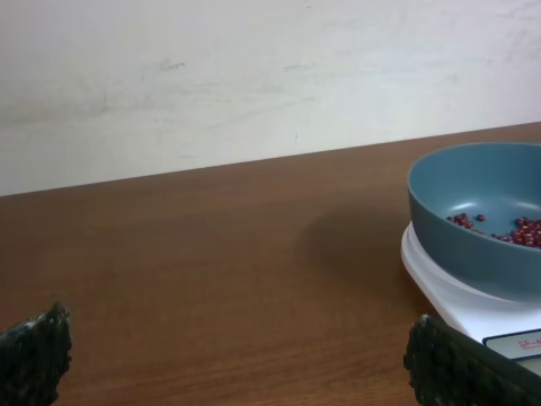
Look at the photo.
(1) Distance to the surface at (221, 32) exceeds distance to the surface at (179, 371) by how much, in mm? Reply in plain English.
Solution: Subtracting the depth of the surface at (179, 371) from that of the surface at (221, 32) gives 247 mm.
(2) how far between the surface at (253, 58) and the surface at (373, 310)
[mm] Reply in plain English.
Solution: The real-world distance between the surface at (253, 58) and the surface at (373, 310) is approximately 402 mm.
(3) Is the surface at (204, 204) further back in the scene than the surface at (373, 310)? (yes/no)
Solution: Yes
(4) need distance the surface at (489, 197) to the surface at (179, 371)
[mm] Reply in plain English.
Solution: The surface at (489, 197) and the surface at (179, 371) are 327 mm apart.
